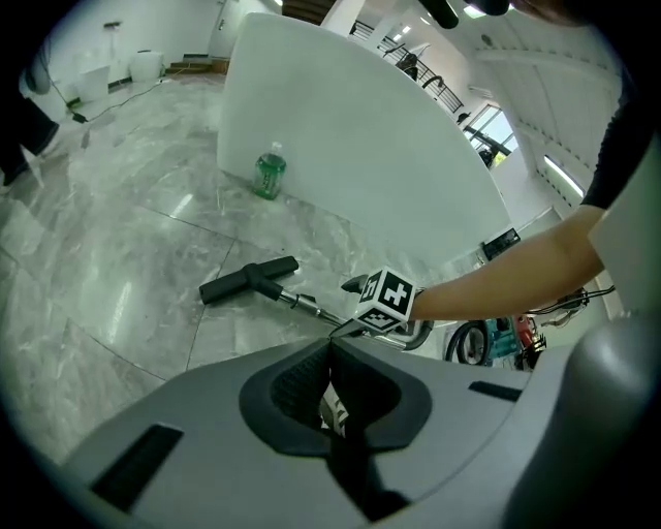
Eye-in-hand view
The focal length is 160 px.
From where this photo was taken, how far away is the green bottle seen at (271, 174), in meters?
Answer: around 0.468 meters
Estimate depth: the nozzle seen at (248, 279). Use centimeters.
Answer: around 34.8 centimeters
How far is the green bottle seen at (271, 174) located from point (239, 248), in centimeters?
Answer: around 26.9 centimeters
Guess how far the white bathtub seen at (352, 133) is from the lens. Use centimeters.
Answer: around 41.0 centimeters
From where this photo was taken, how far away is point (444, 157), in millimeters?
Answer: around 417 millimeters
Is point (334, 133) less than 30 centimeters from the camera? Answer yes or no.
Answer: no
